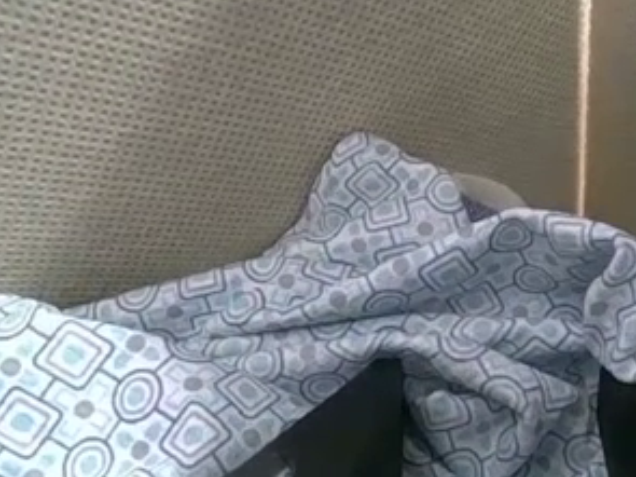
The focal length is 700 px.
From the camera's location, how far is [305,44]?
144 millimetres

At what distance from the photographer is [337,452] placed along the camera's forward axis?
0.07 m

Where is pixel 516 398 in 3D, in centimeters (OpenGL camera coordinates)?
(3.0, -2.4, -10.2)

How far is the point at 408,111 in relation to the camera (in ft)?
0.55

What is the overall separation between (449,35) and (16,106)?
0.290 feet

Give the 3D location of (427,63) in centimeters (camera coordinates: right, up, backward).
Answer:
(2.6, 4.0, -16.0)

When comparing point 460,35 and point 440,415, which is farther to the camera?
point 460,35

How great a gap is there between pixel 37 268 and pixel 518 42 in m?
0.12

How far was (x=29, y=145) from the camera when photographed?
13.3 centimetres

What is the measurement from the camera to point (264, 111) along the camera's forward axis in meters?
0.15

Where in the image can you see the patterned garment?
[499, 363]

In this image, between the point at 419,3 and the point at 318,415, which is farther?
the point at 419,3

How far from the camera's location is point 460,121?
175 millimetres

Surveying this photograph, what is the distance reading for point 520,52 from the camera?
0.17 m

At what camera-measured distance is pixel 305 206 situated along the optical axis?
0.556 feet
